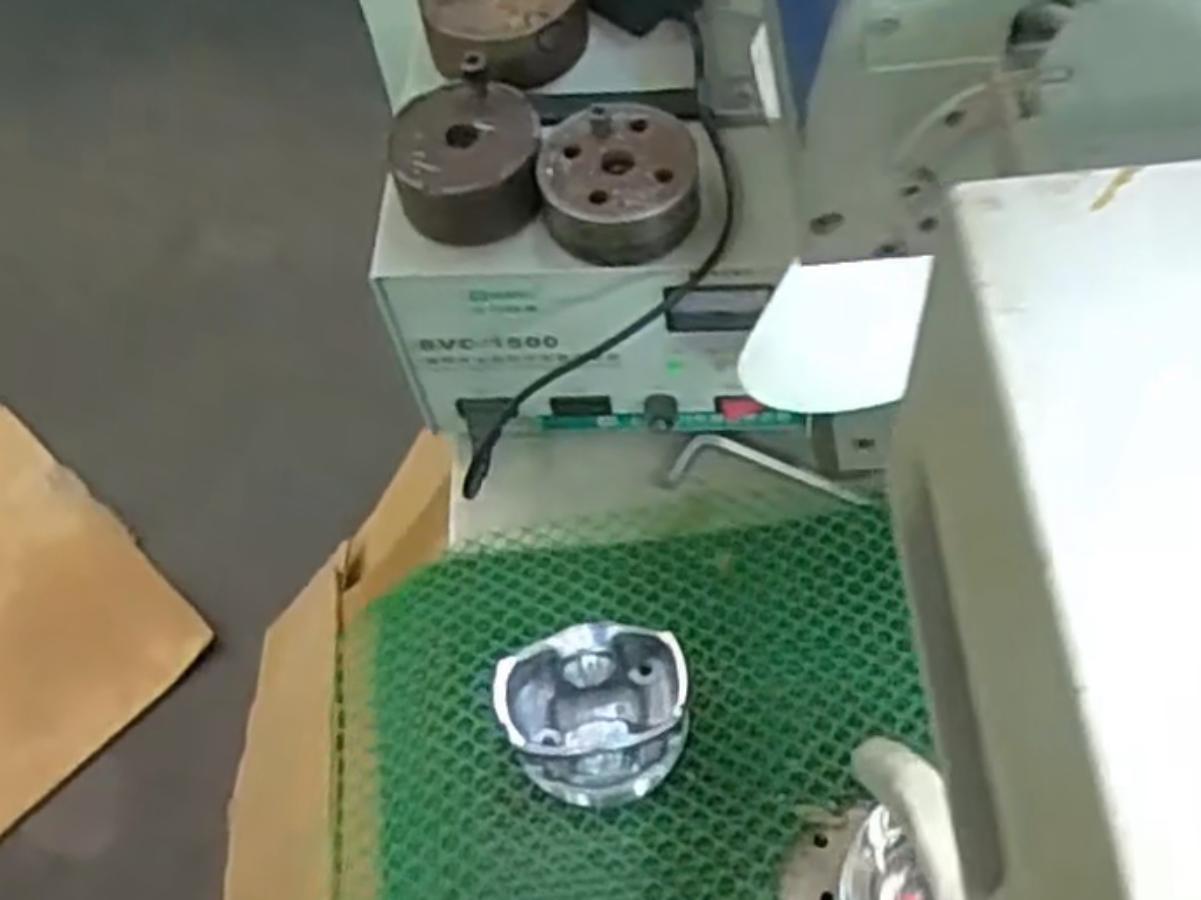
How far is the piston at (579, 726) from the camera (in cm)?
53.8
